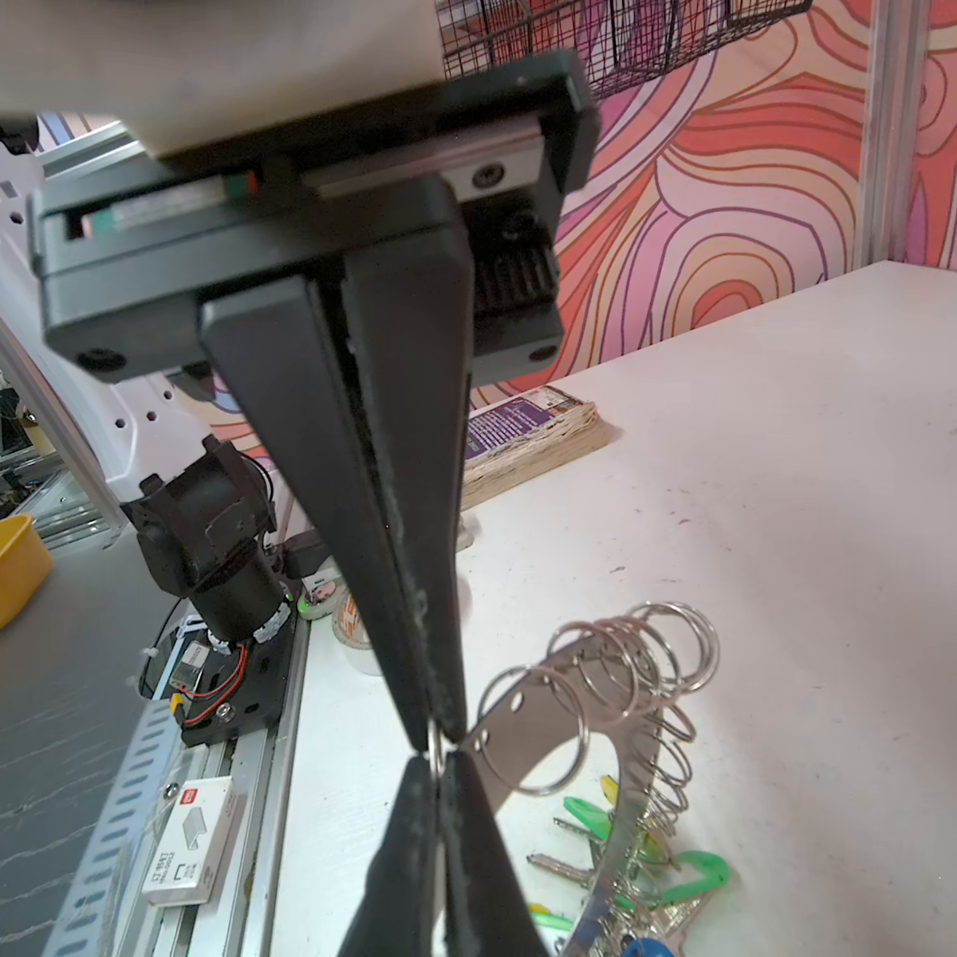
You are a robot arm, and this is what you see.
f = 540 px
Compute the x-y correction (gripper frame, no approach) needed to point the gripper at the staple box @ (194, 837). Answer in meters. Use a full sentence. Aligning the claw with the staple box @ (194, 837) in the gripper's frame takes 0.132m to the left and 0.204m down.
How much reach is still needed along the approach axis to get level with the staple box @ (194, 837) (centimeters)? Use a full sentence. The remaining forward travel before the fingers are even with the staple box @ (194, 837) is 11.5cm.
